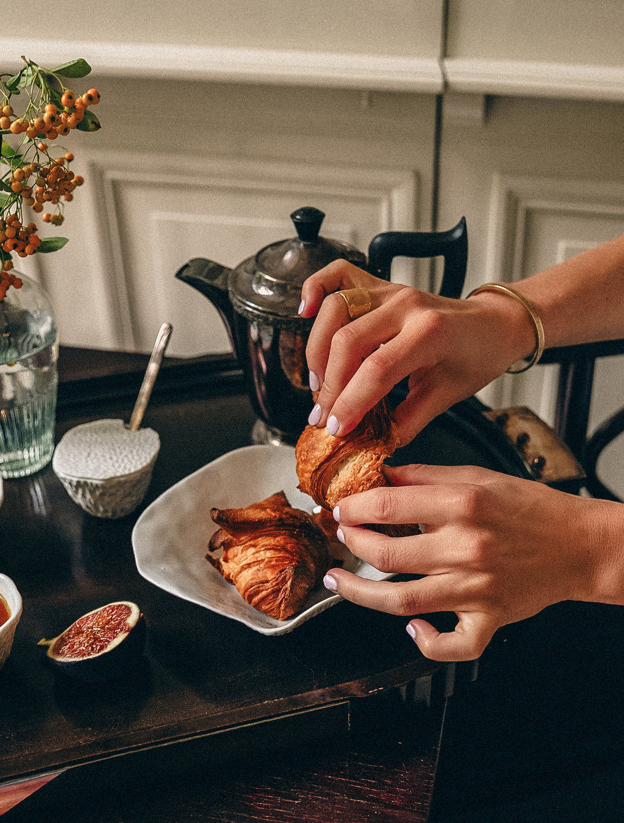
**Report the longest visible dimension of the halved fig near (100, 642).
Options: 0.06 metres | 0.11 metres**
0.06 metres

**How wide does the hand have to open to take the halved fig near (100, 642)?
Options: 0.09 metres | 0.04 metres**
0.04 metres

**Say the depth of the small white bowl near (106, 466).
Options: 0.42 metres | 0.82 metres**
0.82 metres

**The torn croissant near (349, 462): how wide?
Options: 0.16 metres | 0.03 metres | 0.06 metres | 0.10 metres**
0.06 metres

**Does the small white bowl near (106, 466) measure less than 0.094 metres from side to side?
Options: Yes | No**
Yes

